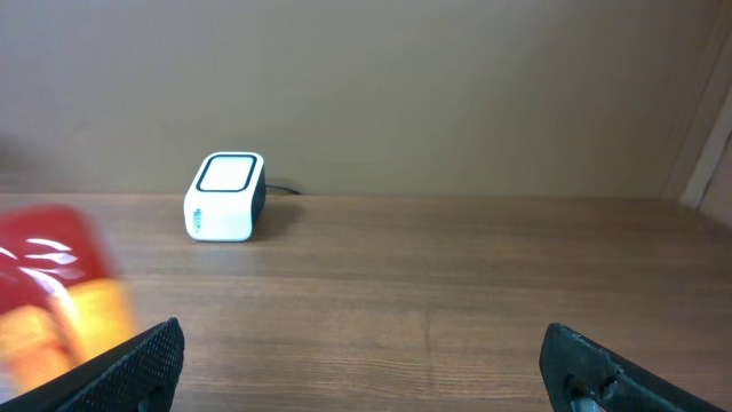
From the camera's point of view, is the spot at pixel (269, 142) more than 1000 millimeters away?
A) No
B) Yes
A) No
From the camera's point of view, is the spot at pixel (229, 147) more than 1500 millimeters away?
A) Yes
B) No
B) No
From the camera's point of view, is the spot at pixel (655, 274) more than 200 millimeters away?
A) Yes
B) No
A) Yes
